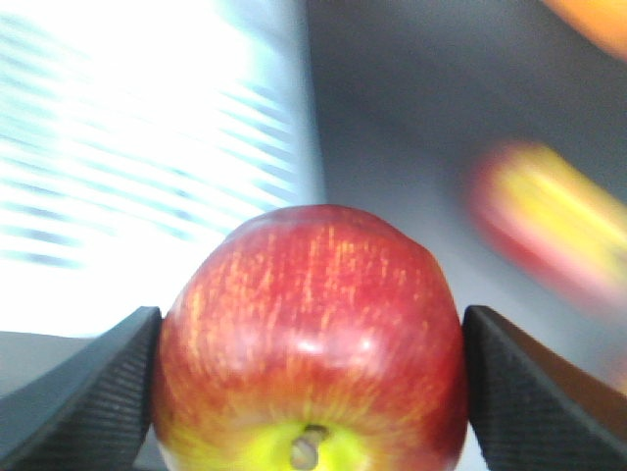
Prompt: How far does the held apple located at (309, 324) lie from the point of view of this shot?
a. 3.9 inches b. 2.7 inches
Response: a. 3.9 inches

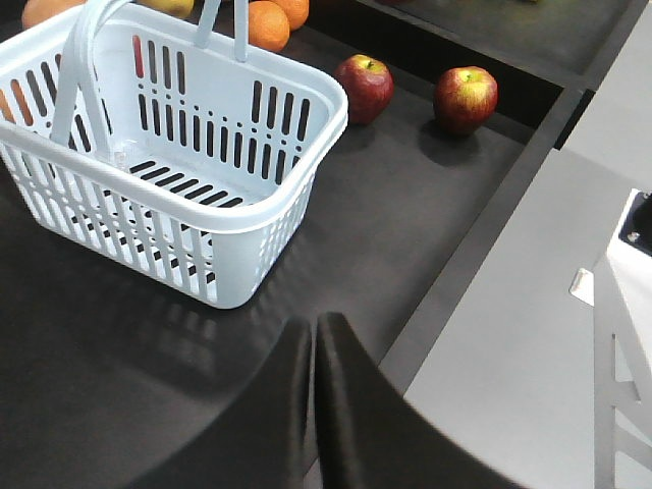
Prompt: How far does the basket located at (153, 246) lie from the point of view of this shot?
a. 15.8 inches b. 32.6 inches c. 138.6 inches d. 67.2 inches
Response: a. 15.8 inches

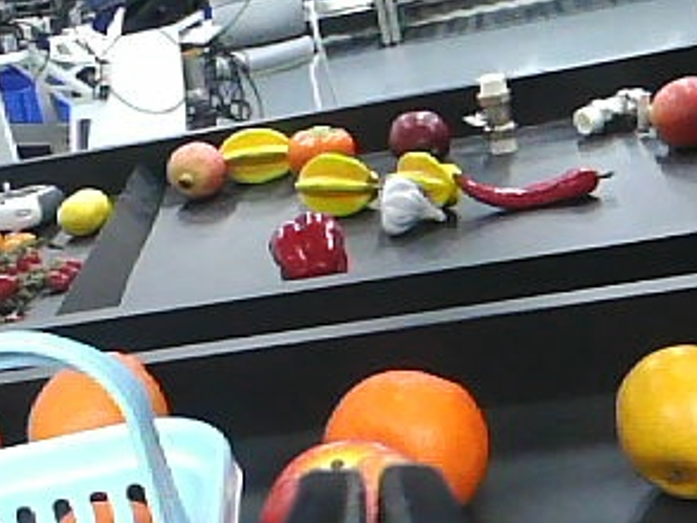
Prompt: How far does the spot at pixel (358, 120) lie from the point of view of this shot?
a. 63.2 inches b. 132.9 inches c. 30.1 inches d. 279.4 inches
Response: a. 63.2 inches

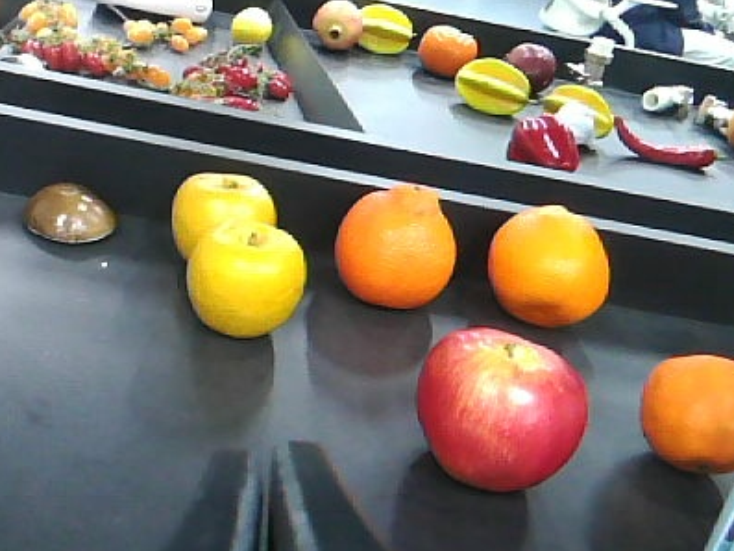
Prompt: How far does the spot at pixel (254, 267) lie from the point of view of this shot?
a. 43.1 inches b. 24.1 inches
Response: b. 24.1 inches

